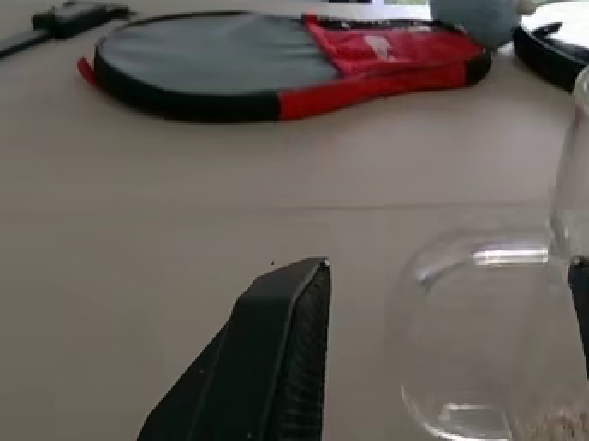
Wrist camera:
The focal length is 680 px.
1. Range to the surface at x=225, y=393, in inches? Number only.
2.6
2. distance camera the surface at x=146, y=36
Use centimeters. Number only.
49.6
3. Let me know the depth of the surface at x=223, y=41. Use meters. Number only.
0.493
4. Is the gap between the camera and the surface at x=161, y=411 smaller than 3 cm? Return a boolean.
False
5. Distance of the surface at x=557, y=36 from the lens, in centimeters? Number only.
49.2
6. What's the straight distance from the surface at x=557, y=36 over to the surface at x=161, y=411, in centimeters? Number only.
49.7
